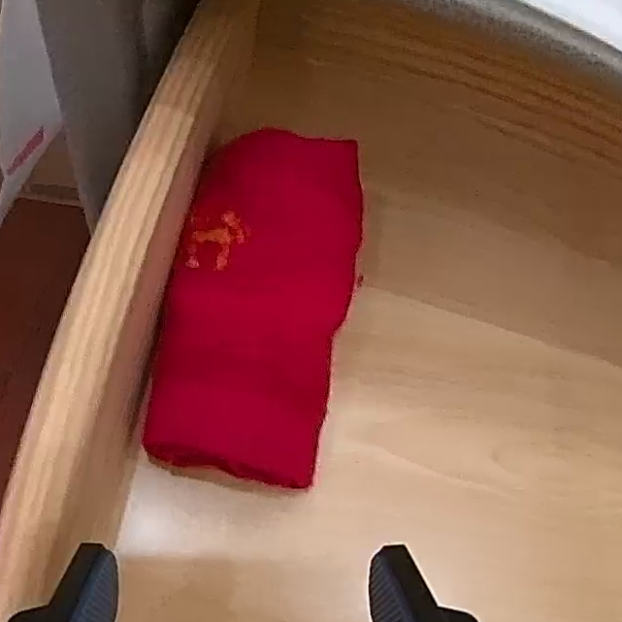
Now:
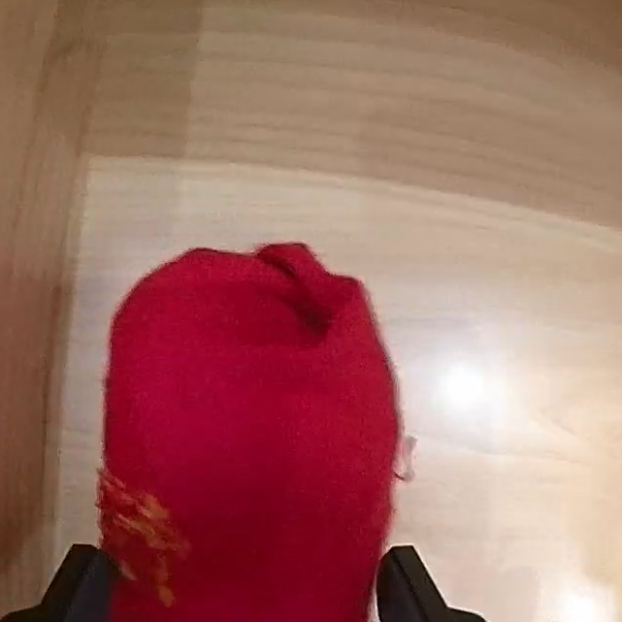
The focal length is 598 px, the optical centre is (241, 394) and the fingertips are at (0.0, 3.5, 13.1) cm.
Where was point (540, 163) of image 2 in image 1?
[498, 295]
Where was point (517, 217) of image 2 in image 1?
[480, 327]
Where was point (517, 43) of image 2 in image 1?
[493, 217]
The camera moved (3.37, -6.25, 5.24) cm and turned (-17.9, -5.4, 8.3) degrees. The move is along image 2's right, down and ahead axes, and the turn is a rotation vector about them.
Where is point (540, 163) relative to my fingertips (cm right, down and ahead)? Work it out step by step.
In image 1: (498, 295)
Lens distortion: too large to triangulate
Estimated depth: about 14.5 cm
Right of the camera: about 8.5 cm
Down from the camera: about -6.5 cm
From the fingertips = (right, down, depth) - fingertips = (8.5, -6.5, 14.5) - (0.0, 3.5, 13.1) = (8.5, -10.0, 1.4) cm
Between the fingers? no
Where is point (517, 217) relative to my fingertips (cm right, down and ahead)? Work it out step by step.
In image 1: (480, 327)
Lens distortion: large, but it mostly cancels out here
Without the rotation = (480, 327) rotated by (17.9, 5.4, -8.3) degrees = (548, 71)
Parallax in y = 71 - 217 = -146 px
Pixels from centre = 71 - 394 = -323 px
Depth = (focal length * move down - pixels from centre * move ahead) / parallax = (598 * (-6.25) - (-323) * 5.24) / (-146) = (-3737.5 - (-1692.52)) / (-146) = -2044.98 / (-146) = 14.0 cm
Right of the camera: about 7.2 cm
Down from the camera: about -4.6 cm
From the fingertips = (right, down, depth) - fingertips = (7.2, -4.6, 14.0) - (0.0, 3.5, 13.1) = (7.2, -8.1, 0.9) cm
Between the fingers? no
